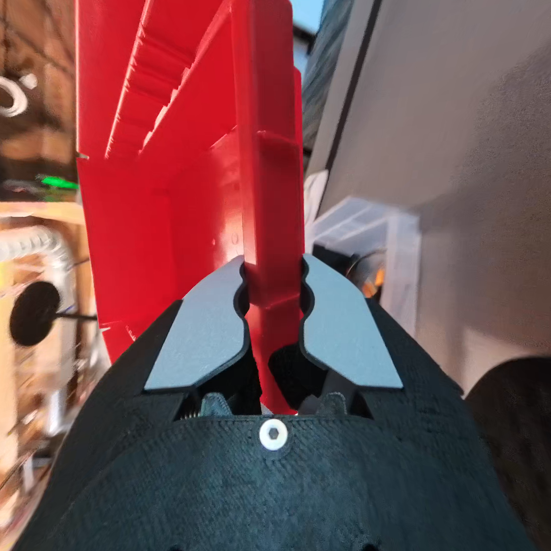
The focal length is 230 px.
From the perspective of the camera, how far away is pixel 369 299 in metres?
0.093

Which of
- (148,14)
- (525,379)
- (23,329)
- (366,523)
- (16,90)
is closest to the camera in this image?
(366,523)

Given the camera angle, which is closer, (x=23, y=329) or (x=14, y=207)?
(x=23, y=329)

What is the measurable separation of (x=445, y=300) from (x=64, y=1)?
5.141m

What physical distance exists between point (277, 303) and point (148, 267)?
0.272 metres

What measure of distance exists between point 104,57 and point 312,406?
0.217m

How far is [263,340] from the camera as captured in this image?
11.3 cm

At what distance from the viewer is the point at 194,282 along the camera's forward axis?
29.7 centimetres

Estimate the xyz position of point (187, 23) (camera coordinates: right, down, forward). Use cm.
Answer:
(-4.3, -12.3, 11.3)

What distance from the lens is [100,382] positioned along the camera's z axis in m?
0.064

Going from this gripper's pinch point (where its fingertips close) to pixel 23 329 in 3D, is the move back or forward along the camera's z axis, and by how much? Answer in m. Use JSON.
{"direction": "forward", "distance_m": 1.162}

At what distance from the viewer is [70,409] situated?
13.001 ft

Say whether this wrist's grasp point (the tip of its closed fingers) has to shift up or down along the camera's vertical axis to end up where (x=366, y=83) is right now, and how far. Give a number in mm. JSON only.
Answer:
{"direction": "up", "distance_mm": 375}

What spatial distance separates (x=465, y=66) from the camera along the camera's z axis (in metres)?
0.256

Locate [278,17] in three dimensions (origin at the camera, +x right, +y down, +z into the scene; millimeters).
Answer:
(1, -112, 101)

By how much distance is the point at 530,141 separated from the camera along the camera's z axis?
0.186 metres

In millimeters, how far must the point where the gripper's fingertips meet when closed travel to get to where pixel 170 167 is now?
214

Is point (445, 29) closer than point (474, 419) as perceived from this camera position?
No

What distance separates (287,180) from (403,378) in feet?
0.301

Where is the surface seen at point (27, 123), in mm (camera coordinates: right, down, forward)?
(-3116, -1910, 2911)

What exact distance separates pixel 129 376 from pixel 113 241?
29.0 cm

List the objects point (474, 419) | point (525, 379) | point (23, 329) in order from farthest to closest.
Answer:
1. point (23, 329)
2. point (474, 419)
3. point (525, 379)

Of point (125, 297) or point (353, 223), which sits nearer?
point (353, 223)

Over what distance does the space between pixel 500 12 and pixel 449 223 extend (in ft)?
0.692

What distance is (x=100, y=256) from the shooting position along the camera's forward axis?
0.942 feet

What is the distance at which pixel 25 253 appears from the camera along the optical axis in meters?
2.227

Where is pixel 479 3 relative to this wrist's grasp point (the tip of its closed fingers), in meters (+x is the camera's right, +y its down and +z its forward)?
(0.224, -0.288, 0.109)
